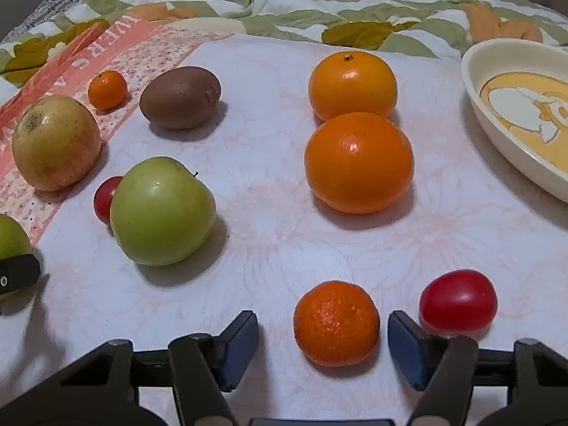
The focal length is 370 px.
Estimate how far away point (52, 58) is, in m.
0.32
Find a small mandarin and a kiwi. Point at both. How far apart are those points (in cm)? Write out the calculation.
Small mandarin: at (337, 331), depth ≈ 13.9 cm
Kiwi: at (180, 97), depth ≈ 22.8 cm
Difference in the image plane ≈ 16.4 cm
Depth difference = 22.8 - 13.9 = 8.9 cm
Total distance = √(difference in the image plane² + depth difference²) = √(16.4² + 8.9²) = 18.7 cm
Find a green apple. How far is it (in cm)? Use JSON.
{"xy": [162, 213], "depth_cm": 15.7}
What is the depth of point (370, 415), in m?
0.14
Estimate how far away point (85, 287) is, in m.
0.18
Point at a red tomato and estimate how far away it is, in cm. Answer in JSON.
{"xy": [458, 301], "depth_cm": 14.8}
